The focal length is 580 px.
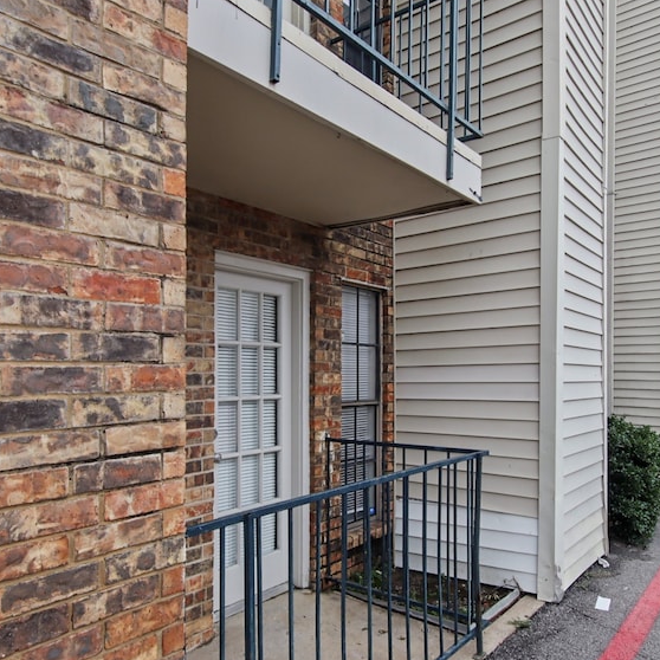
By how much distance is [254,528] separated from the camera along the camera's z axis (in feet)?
6.68

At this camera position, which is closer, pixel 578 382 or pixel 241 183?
pixel 241 183

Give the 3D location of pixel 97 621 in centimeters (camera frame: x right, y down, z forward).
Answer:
(-57, 72, 143)

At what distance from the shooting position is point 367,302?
4.87 metres

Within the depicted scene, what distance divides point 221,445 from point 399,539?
194 cm

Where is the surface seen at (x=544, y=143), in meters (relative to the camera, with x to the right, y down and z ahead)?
(1.55, -1.35, 4.15)

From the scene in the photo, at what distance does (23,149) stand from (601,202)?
4.82 metres

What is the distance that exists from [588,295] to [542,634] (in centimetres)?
257

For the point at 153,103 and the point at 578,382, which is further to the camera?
the point at 578,382

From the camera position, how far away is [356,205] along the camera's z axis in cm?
377

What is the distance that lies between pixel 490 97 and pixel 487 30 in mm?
529

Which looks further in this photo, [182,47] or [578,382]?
[578,382]

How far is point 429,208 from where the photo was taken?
3841 mm

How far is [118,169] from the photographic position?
1519mm

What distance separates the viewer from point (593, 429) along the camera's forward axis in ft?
15.5

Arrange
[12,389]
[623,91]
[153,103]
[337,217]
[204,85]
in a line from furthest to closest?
[623,91] > [337,217] > [204,85] > [153,103] > [12,389]

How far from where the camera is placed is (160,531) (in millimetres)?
1567

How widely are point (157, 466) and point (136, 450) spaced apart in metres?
0.08

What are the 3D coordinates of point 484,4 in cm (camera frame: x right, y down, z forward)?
(121, -254, 449)

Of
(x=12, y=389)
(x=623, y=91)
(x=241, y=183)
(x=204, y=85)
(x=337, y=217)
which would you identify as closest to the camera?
(x=12, y=389)

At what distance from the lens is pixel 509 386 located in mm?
4241

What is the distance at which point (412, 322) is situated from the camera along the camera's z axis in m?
4.85

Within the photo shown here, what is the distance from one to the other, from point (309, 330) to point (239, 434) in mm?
905
